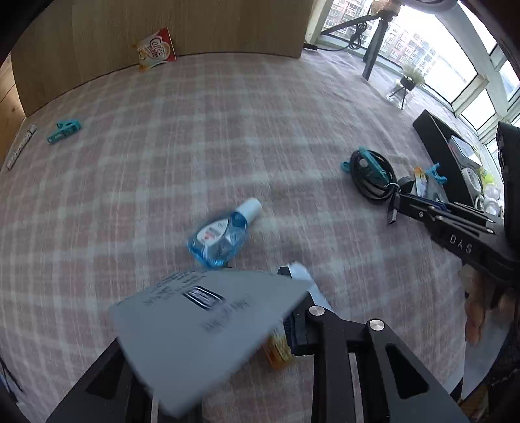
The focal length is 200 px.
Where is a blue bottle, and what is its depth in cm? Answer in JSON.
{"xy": [219, 240], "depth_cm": 13.8}
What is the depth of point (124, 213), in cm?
14.3
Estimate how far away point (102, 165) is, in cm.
15.3
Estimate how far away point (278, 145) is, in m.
0.19
